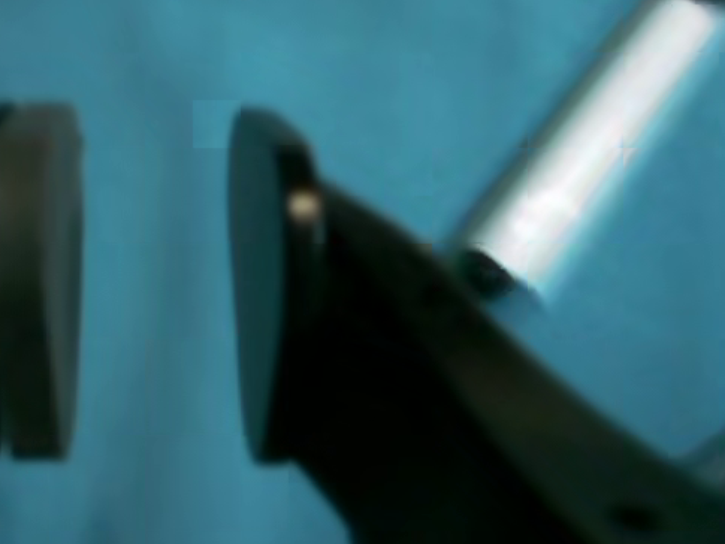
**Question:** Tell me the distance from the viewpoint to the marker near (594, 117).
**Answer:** The marker near (594, 117) is at a depth of 25.2 cm.

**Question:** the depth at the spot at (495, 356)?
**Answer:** From the viewpoint of this photo, the spot at (495, 356) is 7.6 cm away.

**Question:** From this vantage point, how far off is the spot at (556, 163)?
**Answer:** The distance between the camera and the spot at (556, 163) comes out to 24.6 cm.

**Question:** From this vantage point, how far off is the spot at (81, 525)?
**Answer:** Relative to the camera, the spot at (81, 525) sits at a depth of 20.3 cm.

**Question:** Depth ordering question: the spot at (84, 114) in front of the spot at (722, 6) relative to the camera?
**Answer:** yes

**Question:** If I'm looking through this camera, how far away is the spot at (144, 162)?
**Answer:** The distance from the camera to the spot at (144, 162) is 21.5 cm.

